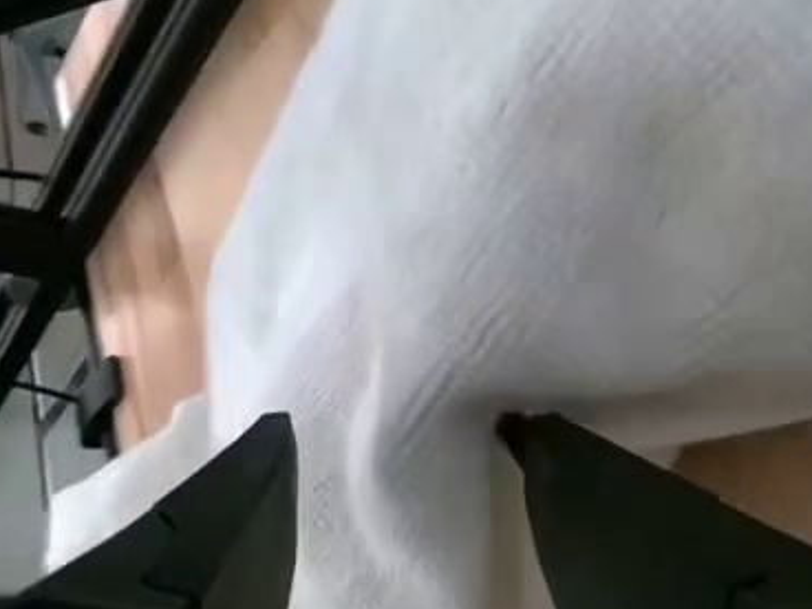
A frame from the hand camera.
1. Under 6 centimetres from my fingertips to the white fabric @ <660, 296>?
yes
